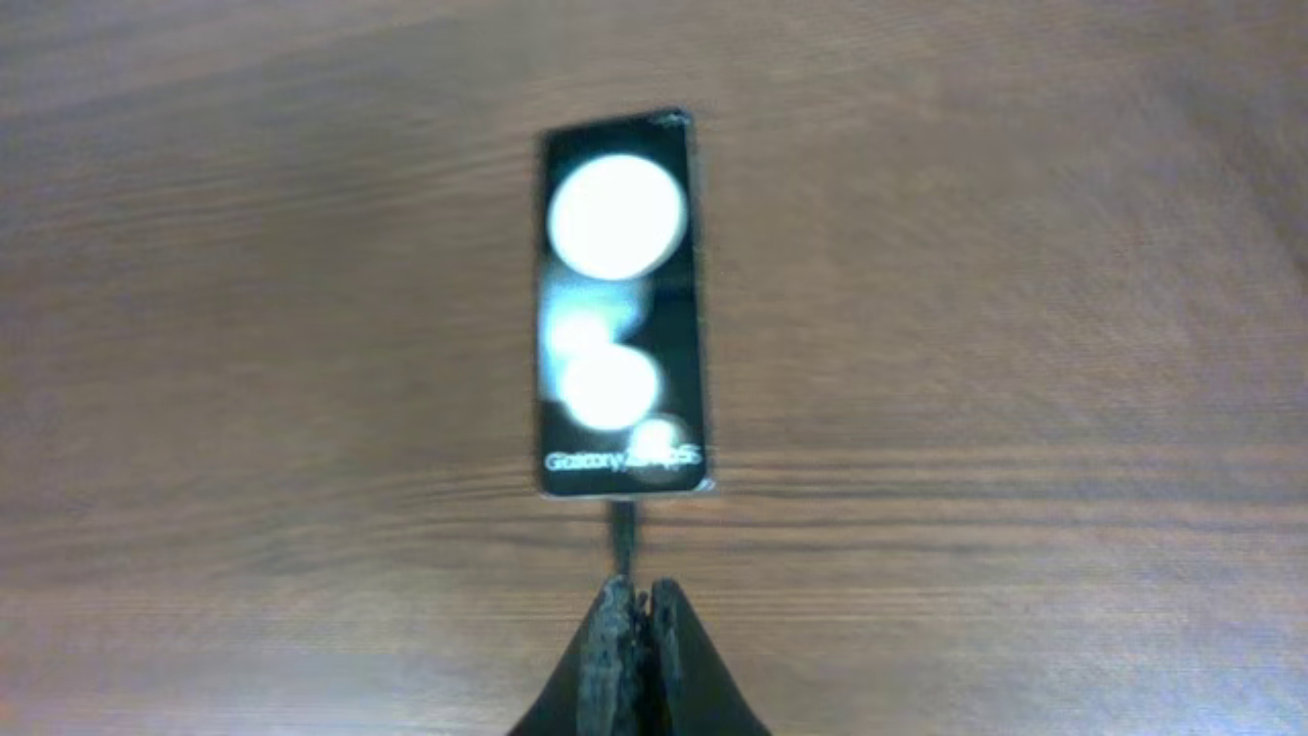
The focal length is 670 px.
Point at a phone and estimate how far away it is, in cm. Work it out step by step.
Pixel: (620, 340)
Edges: (606, 118), (626, 498)
Span in the image = √((626 - 606)² + (498 - 118)²) = 381 px
Actual span ≈ 16.8 cm
Distance = focal length · actual span / span in the image = 670 · 16.8 / 381 = 29.5 cm
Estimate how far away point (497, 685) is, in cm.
25.9
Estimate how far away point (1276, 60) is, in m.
0.242
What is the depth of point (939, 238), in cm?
25.7
